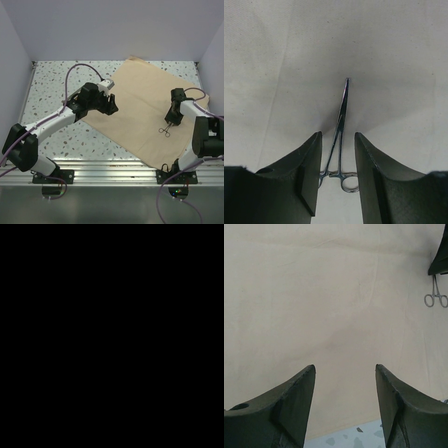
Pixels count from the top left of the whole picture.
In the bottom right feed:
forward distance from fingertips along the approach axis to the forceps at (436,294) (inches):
9.9
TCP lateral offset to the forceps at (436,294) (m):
0.186 to the right
